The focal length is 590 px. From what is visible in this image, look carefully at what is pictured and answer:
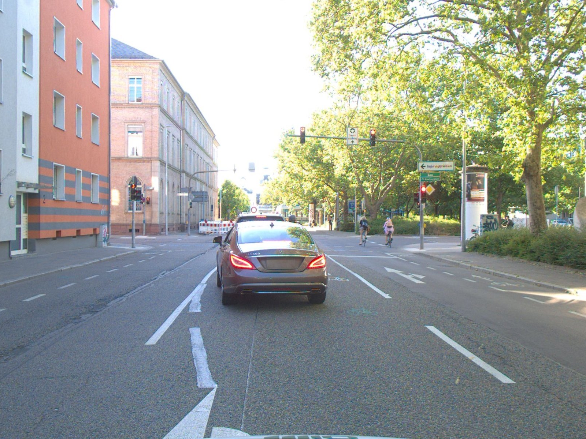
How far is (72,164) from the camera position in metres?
25.1

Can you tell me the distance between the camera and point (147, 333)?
26.0 ft

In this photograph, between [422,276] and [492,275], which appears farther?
[492,275]

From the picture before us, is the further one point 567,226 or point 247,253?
point 567,226

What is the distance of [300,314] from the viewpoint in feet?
30.9

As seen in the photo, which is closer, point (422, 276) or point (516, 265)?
point (422, 276)

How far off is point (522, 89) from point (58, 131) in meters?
17.2

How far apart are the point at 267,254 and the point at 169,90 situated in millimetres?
46110

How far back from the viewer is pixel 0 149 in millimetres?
18350

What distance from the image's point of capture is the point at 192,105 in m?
64.9

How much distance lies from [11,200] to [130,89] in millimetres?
30827

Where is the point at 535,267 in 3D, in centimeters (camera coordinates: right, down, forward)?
(743, 141, 1829)

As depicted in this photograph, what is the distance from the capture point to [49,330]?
27.4 ft

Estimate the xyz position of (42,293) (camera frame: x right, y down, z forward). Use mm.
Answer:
(-5176, 1465, 12113)

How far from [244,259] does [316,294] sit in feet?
4.92

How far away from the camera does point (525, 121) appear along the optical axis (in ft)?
62.9

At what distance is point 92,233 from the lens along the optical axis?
92.0ft

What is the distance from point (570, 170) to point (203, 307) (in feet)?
55.0

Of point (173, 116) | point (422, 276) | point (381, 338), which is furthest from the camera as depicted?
point (173, 116)

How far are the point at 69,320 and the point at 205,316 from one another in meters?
2.07

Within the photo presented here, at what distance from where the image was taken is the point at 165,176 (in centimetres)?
5090

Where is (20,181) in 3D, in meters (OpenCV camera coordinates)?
(-9.29, -1.25, 19.96)

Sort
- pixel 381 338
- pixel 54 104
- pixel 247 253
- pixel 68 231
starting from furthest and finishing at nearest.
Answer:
pixel 68 231 → pixel 54 104 → pixel 247 253 → pixel 381 338
